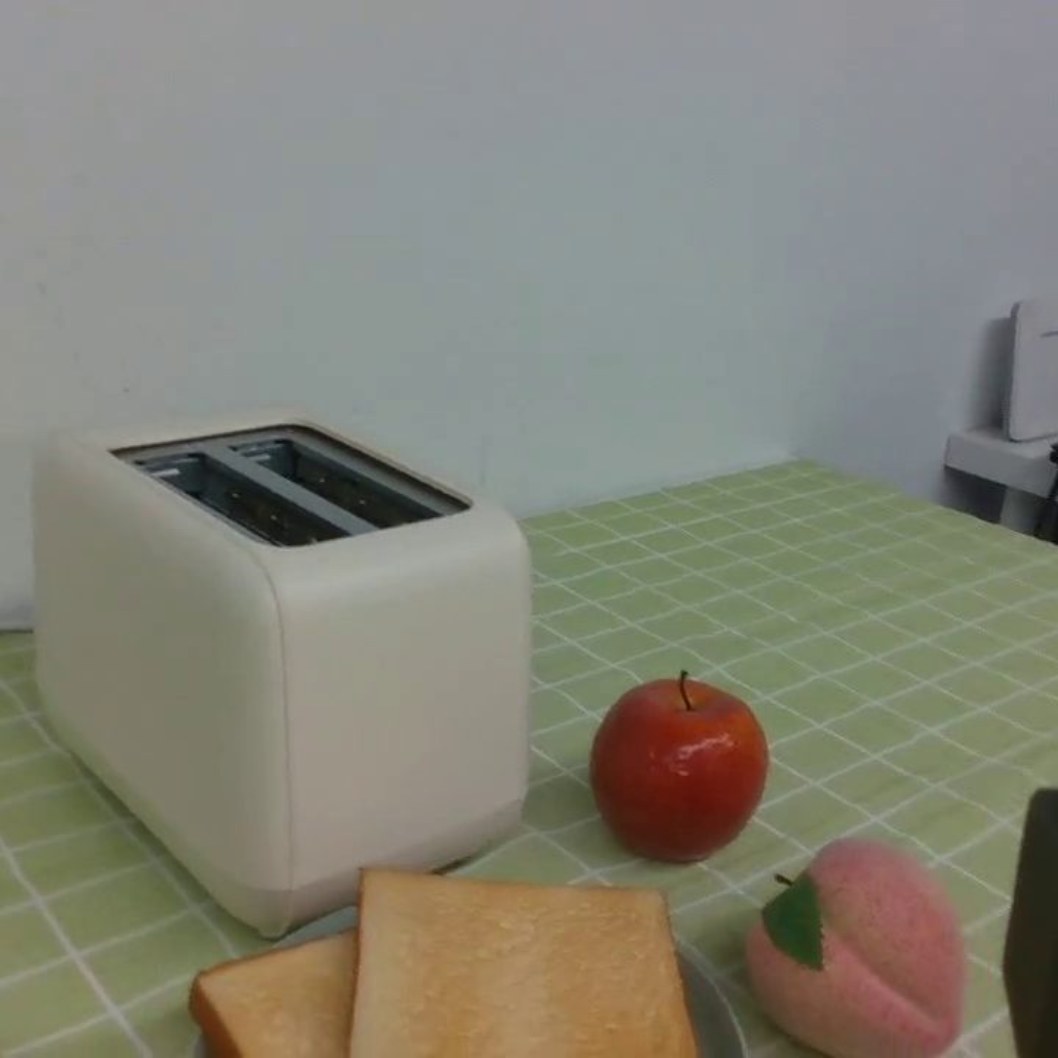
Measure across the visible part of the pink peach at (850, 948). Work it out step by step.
Real span: about 8.0 cm
Edges: (745, 948), (964, 948)
Span in pixels = 964 - 745 = 219 px
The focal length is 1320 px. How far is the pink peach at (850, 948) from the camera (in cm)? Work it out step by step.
Distance from the camera = focal length * real span / span in pixels = 1320 * 8.0 / 219 = 48.2 cm
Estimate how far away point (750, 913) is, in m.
0.57
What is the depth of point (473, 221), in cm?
88.2
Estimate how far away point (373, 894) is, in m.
0.47
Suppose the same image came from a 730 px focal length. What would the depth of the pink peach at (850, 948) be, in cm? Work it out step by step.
Distance from the camera = focal length * real span / span in pixels = 730 * 8.0 / 219 = 26.7 cm
